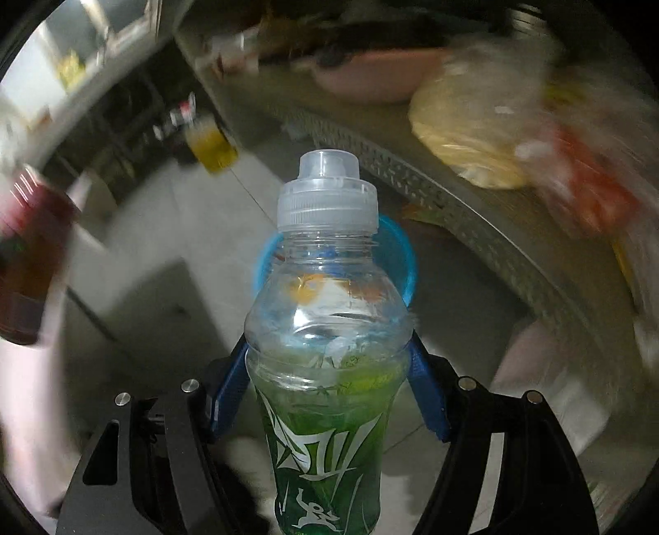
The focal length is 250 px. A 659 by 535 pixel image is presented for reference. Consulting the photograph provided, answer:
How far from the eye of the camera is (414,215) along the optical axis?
1.611 feet

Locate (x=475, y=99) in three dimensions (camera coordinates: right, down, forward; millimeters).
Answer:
(141, -165, 168)

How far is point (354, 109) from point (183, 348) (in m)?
0.718

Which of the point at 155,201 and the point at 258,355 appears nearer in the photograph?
the point at 258,355

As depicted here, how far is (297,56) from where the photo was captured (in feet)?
0.724

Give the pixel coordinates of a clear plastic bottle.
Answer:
(325, 353)

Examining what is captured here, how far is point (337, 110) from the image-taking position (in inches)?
12.72

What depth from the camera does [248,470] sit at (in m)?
0.402

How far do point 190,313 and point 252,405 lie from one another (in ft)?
1.126

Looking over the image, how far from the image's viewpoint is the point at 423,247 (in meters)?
0.579

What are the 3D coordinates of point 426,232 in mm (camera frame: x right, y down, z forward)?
(243, -98, 582)

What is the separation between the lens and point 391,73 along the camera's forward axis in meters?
0.237

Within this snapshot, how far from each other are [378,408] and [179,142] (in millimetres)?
1256

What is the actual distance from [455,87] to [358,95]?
157 mm

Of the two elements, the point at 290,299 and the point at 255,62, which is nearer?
the point at 290,299

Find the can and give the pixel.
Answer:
[28,255]

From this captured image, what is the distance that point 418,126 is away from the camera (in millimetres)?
250

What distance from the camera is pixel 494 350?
17.26 inches

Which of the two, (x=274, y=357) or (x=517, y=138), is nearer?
(x=274, y=357)
